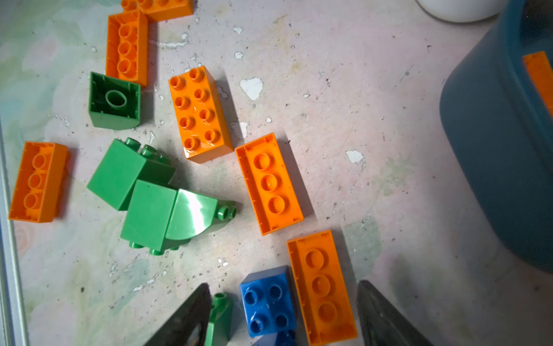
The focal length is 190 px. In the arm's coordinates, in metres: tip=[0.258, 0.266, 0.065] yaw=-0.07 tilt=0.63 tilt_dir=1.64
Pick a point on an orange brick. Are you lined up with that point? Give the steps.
Orange brick: at (271, 192)
Going straight down, the gripper lands at: (285, 268)
Error right in the picture ≈ -0.010 m
Error up in the picture ≈ 0.048 m
Picture right, in the arm's axes = (cos(yaw), sin(yaw)) = (cos(-0.07), sin(-0.07)) = (0.998, -0.070)
Picture up, in the arm's axes = (-sin(yaw), cos(yaw)) = (0.070, 0.998)
Move = error right × picture right + error up × picture up = -0.010 × (0.998, -0.070) + 0.048 × (0.070, 0.998) = (-0.007, 0.049) m
Target = tip + move = (0.258, 0.266) + (-0.007, 0.049) = (0.251, 0.315) m
Distance to move = √((-0.007)² + 0.049²) = 0.049 m
Lined up (within 0.02 m)? 0.049 ≥ 0.02, so no
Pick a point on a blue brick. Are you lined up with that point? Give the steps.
Blue brick: at (268, 300)
Going straight down, the gripper lands at: (285, 268)
Error right in the picture ≈ -0.012 m
Error up in the picture ≈ -0.018 m
Picture right, in the arm's axes = (cos(yaw), sin(yaw)) = (cos(-0.07), sin(-0.07)) = (0.998, -0.070)
Picture up, in the arm's axes = (-sin(yaw), cos(yaw)) = (0.070, 0.998)
Move = error right × picture right + error up × picture up = -0.012 × (0.998, -0.070) + (-0.018) × (0.070, 0.998) = (-0.013, -0.017) m
Target = tip + move = (0.258, 0.266) + (-0.013, -0.017) = (0.245, 0.249) m
Distance to move = √((-0.013)² + (-0.017)²) = 0.021 m
Lined up (within 0.02 m)? 0.021 ≥ 0.02, so no
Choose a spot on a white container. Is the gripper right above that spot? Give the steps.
White container: at (473, 12)
Going straight down, the gripper lands at: (285, 268)
Error right in the picture ≈ 0.136 m
Error up in the picture ≈ 0.167 m
Picture right, in the arm's axes = (cos(yaw), sin(yaw)) = (cos(-0.07), sin(-0.07)) = (0.998, -0.070)
Picture up, in the arm's axes = (-sin(yaw), cos(yaw)) = (0.070, 0.998)
Move = error right × picture right + error up × picture up = 0.136 × (0.998, -0.070) + 0.167 × (0.070, 0.998) = (0.147, 0.157) m
Target = tip + move = (0.258, 0.266) + (0.147, 0.157) = (0.405, 0.423) m
Distance to move = √(0.147² + 0.157²) = 0.215 m
Lined up (within 0.02 m)? 0.215 ≥ 0.02, so no
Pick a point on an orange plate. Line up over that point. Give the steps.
Orange plate: at (194, 95)
Going straight down, the gripper lands at: (285, 268)
Error right in the picture ≈ -0.067 m
Error up in the picture ≈ 0.118 m
Picture right, in the arm's axes = (cos(yaw), sin(yaw)) = (cos(-0.07), sin(-0.07)) = (0.998, -0.070)
Picture up, in the arm's axes = (-sin(yaw), cos(yaw)) = (0.070, 0.998)
Move = error right × picture right + error up × picture up = -0.067 × (0.998, -0.070) + 0.118 × (0.070, 0.998) = (-0.059, 0.122) m
Target = tip + move = (0.258, 0.266) + (-0.059, 0.122) = (0.199, 0.388) m
Distance to move = √((-0.059)² + 0.122²) = 0.136 m
Already lined up (within 0.02 m)? 0.136 ≥ 0.02, so no
